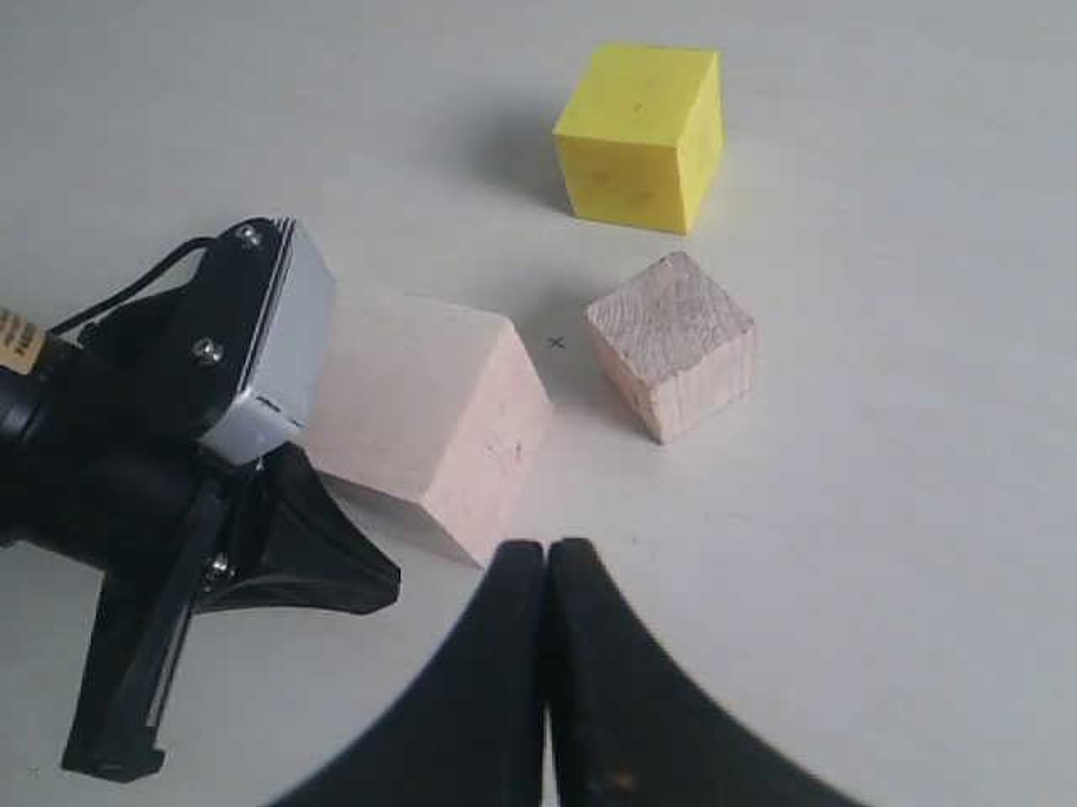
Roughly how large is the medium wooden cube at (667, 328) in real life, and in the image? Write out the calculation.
True size ≈ 6.5 cm
Edges: (634, 278), (719, 407)
Size in the image = √((719 - 634)² + (407 - 278)²) = 154 px
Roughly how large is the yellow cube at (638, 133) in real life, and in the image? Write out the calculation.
True size ≈ 8.2 cm
Edges: (631, 223), (646, 46)
Size in the image = √((646 - 631)² + (223 - 46)²) = 178 px
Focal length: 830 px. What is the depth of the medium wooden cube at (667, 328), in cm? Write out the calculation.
Depth = focal length × true size / size in the image = 830 × 6.5 / 154 = 35.0 cm
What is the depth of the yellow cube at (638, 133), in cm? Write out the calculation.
Depth = focal length × true size / size in the image = 830 × 8.2 / 178 = 38.2 cm
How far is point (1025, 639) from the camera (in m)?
0.285
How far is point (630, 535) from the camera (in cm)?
33.8
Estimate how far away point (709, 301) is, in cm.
32.5
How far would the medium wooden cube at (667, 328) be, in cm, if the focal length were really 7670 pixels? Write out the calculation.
Depth = focal length × true size / size in the image = 7670 × 6.5 / 154 = 323.7 cm
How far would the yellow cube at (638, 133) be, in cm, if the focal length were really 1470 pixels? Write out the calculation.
Depth = focal length × true size / size in the image = 1470 × 8.2 / 178 = 67.7 cm
